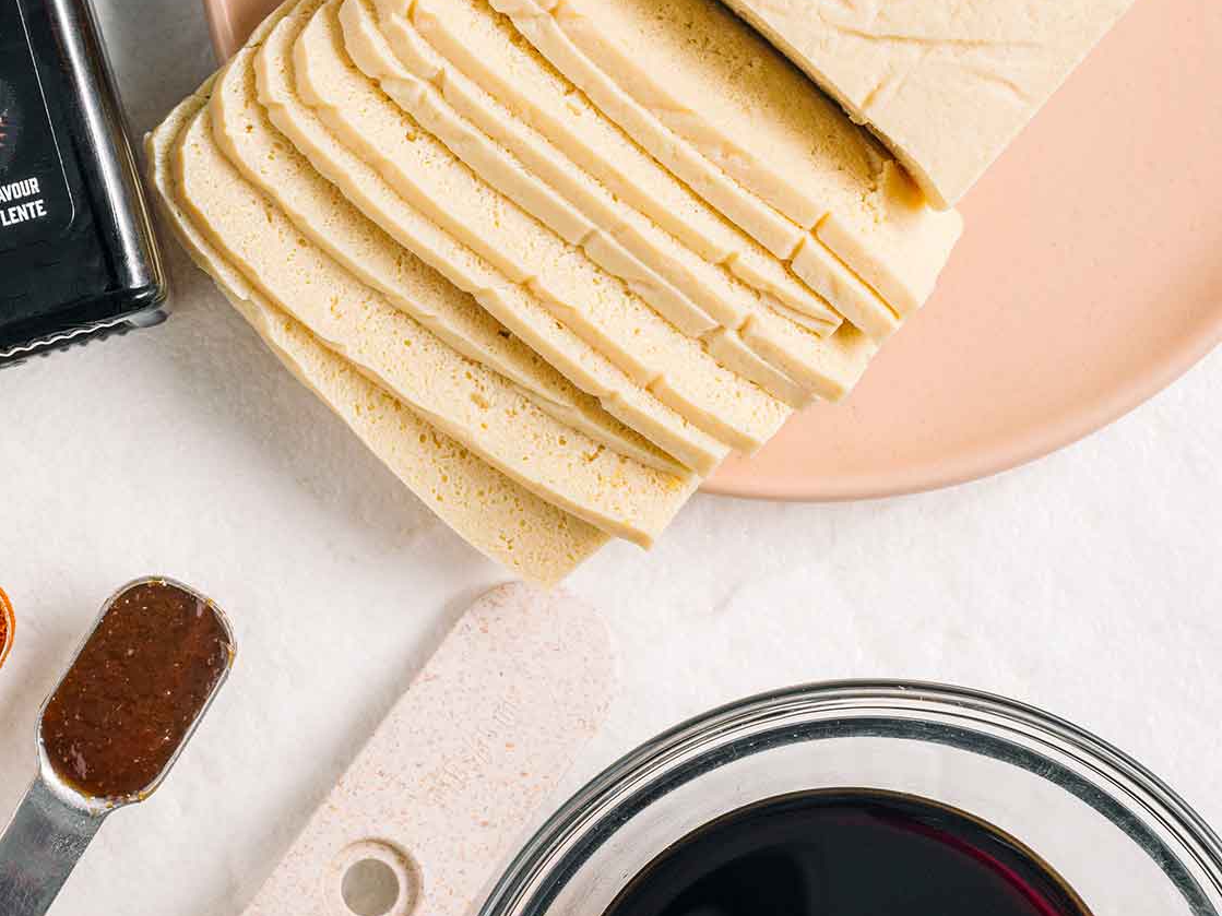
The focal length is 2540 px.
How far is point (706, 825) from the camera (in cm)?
31.8
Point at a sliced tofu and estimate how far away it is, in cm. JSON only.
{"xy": [543, 161], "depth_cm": 30.6}
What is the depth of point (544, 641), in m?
0.339
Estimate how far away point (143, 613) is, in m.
0.338
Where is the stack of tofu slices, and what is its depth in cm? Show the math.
Position in the image: (545, 210)
Endpoints: (248, 47), (849, 387)
Size in pixels = √((849 - 248)² + (387 - 47)²) = 691 px
Real size ≈ 8.5 cm
Distance = focal length · real size / size in pixels = 2540 · 8.5 / 691 = 31.2 cm
